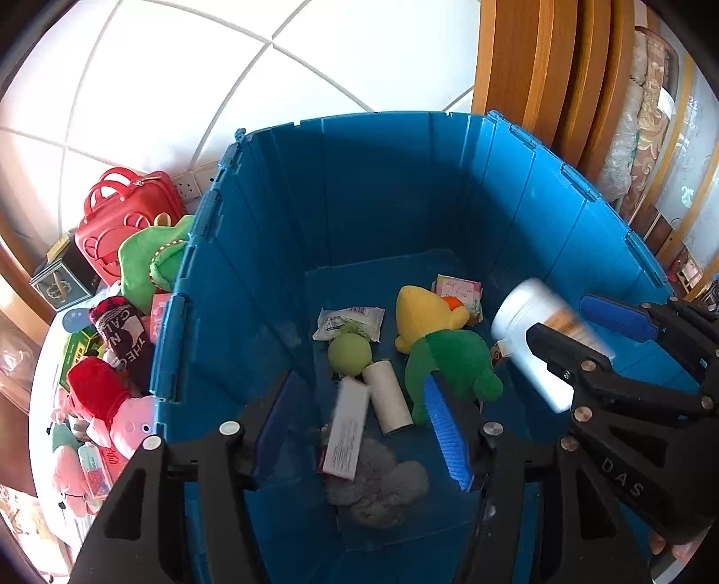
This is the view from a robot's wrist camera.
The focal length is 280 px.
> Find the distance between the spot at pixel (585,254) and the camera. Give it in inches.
Approximately 8.5in
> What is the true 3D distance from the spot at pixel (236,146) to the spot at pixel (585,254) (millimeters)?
Approximately 398mm
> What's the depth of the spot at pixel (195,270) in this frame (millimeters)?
Approximately 149mm
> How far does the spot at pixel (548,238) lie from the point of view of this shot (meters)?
Approximately 0.268m
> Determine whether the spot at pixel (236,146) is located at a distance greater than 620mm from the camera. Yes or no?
No
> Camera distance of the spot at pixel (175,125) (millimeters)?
Approximately 404mm
